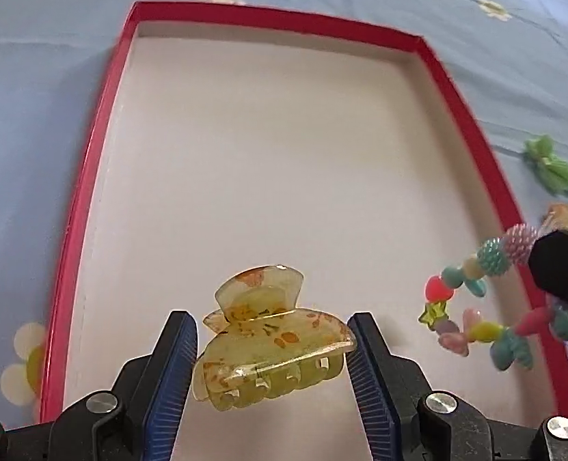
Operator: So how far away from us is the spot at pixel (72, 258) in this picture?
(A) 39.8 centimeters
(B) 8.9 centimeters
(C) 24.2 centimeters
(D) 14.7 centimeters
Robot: D
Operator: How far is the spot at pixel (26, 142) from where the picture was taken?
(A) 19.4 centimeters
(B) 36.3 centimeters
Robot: A
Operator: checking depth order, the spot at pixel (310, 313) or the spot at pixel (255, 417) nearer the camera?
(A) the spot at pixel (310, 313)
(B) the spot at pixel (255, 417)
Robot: A
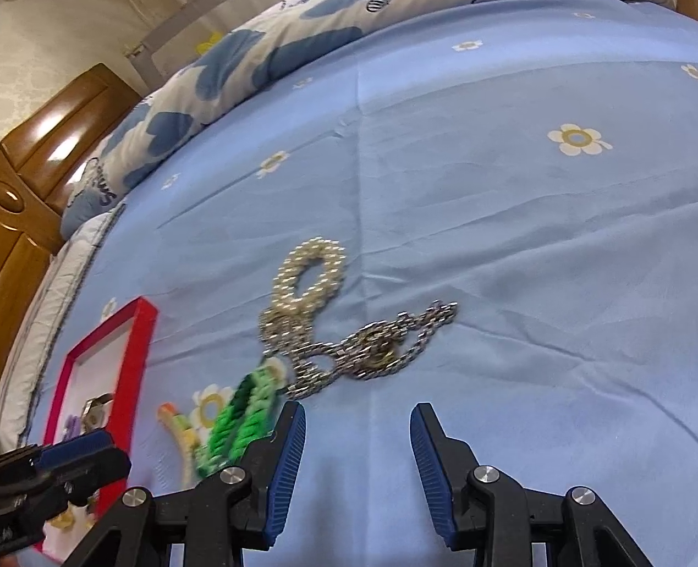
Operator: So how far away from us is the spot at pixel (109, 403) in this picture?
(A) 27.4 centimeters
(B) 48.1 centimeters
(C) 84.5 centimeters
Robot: A
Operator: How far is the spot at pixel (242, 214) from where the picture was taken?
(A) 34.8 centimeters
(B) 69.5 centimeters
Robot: A
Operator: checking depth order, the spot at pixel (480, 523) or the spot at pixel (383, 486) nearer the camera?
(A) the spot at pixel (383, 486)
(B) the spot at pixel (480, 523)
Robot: B
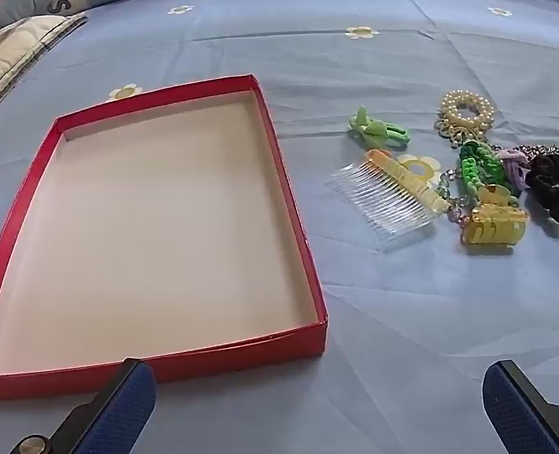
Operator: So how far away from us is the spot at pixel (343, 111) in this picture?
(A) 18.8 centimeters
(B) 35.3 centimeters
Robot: B
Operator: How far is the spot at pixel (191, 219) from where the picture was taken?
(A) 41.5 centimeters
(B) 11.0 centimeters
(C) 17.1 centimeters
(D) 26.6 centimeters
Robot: D
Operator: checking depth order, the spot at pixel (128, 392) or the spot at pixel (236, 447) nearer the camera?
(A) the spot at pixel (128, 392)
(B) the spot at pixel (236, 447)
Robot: A
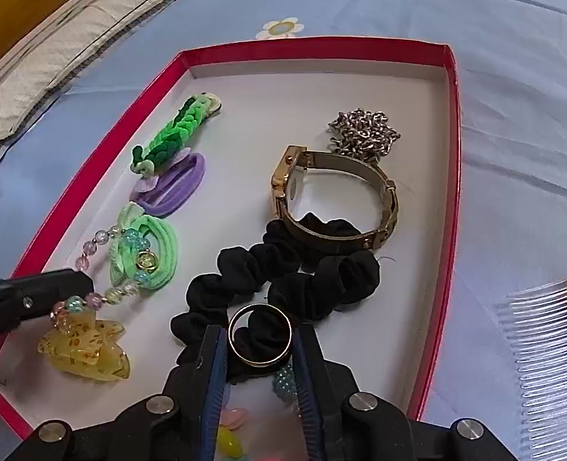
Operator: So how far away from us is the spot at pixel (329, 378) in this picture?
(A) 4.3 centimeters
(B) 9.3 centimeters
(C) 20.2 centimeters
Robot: B
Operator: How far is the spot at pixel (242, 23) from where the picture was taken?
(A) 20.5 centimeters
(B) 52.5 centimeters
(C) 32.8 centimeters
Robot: C
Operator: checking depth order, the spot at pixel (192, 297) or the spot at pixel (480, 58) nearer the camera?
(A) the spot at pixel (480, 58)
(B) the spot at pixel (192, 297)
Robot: B
